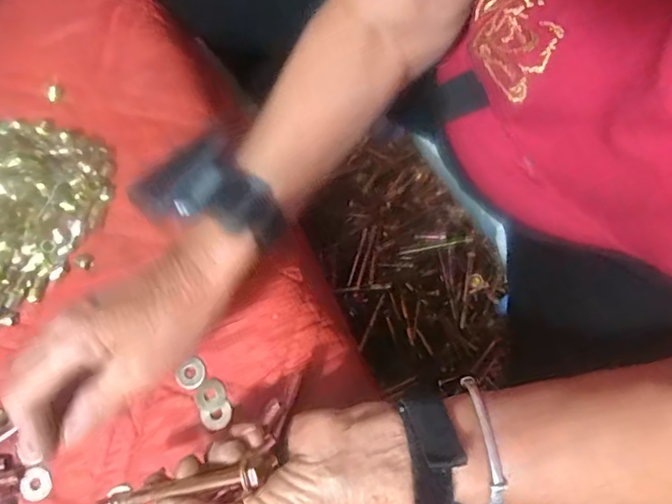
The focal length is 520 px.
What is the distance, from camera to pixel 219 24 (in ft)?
1.55

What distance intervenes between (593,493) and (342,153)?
24.4 cm

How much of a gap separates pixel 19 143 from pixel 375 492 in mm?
366

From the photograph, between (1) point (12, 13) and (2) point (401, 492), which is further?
(1) point (12, 13)

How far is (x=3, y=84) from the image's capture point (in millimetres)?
435

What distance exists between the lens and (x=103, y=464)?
374mm

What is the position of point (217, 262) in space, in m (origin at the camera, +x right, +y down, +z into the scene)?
(-0.069, 0.006, 0.301)

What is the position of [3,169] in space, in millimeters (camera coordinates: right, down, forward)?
(-252, -63, 390)

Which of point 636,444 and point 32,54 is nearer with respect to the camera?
point 636,444

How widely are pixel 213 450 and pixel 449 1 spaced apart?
0.997 ft

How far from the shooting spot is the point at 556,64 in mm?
263

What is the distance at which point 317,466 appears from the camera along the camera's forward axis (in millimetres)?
277

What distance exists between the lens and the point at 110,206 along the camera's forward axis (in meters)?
0.40

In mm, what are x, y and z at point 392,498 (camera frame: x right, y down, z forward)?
(29, 128, 274)

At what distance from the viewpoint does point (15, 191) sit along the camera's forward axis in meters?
0.38

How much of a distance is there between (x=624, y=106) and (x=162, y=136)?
32.8cm

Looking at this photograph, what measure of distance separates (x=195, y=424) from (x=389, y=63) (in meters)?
0.28

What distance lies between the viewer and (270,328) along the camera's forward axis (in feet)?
1.23

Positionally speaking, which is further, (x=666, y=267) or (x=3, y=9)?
(x=3, y=9)

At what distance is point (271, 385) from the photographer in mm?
372

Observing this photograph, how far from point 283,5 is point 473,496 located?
43.7cm

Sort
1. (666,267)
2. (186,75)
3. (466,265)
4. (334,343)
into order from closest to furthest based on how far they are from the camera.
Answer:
(666,267)
(334,343)
(186,75)
(466,265)

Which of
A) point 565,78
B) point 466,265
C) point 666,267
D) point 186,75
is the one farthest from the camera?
point 466,265
